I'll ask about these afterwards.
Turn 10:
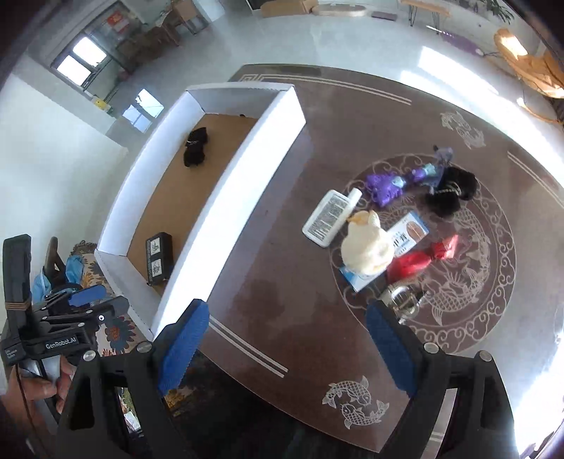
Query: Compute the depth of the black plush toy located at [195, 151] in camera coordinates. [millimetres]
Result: ~426 mm
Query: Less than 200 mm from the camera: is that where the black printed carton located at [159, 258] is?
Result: No
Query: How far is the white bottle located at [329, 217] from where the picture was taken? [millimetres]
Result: ~326 mm
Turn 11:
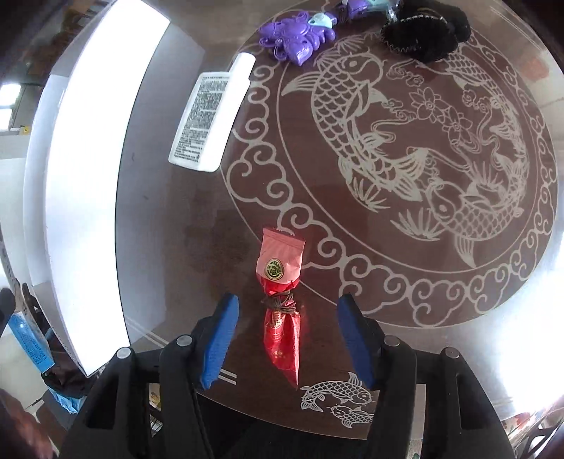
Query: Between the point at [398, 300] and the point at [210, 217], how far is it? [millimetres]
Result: ~166 mm
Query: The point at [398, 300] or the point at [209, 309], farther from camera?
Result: The point at [209, 309]
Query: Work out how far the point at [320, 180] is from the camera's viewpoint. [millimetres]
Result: ~147 mm
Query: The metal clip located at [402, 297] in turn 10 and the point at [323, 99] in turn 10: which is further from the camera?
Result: The point at [323, 99] in turn 10
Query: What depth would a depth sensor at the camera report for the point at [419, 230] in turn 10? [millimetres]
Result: ~272 mm
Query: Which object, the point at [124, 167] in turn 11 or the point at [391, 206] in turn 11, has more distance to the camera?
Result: The point at [124, 167] in turn 11
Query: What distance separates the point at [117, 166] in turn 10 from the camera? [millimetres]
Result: ~1532 mm
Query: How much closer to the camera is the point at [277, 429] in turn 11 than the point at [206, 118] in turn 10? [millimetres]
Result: 282 mm
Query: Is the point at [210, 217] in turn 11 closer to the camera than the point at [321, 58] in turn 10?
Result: Yes
